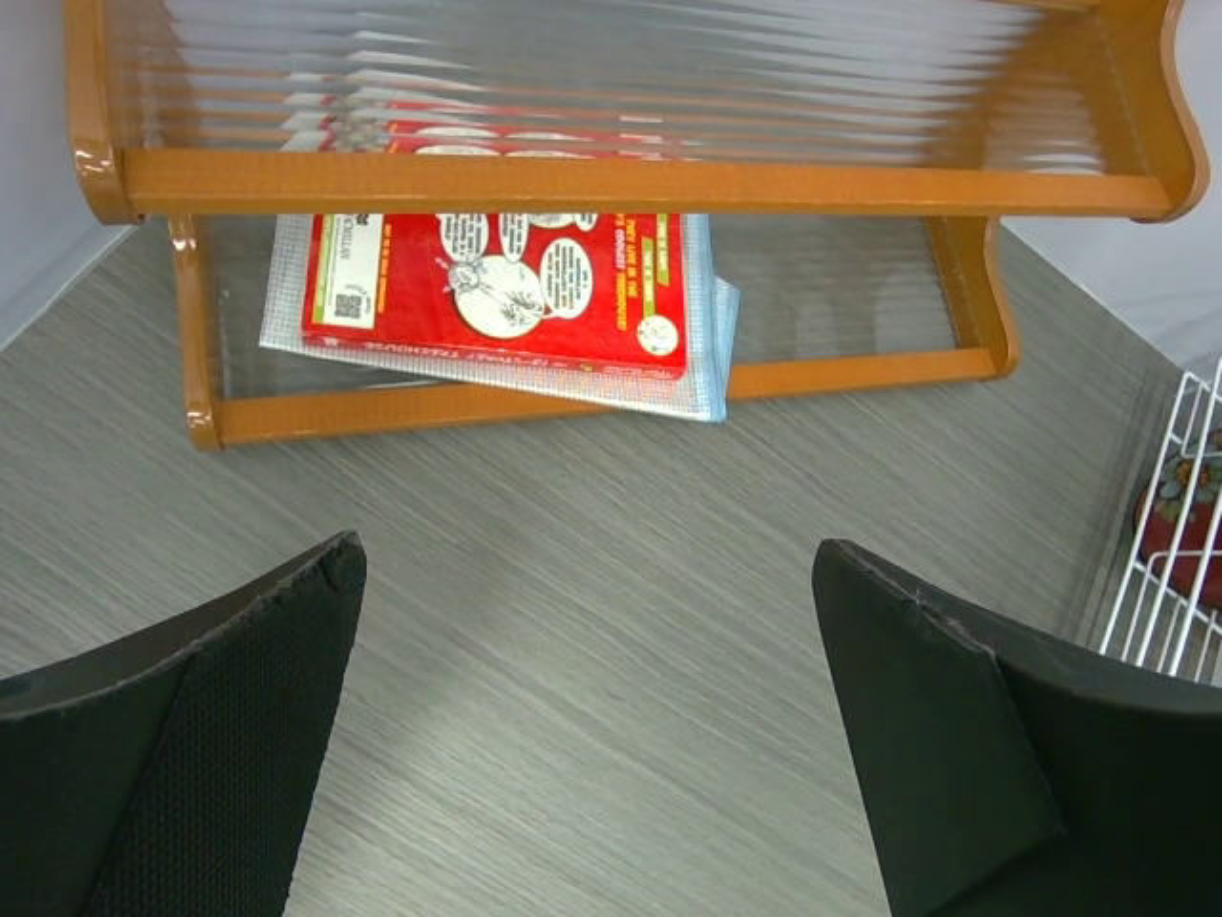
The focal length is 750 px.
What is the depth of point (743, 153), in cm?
49.3
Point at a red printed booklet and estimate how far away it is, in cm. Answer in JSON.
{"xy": [548, 291], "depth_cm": 39.4}
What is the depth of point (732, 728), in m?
0.409
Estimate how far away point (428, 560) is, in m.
0.382
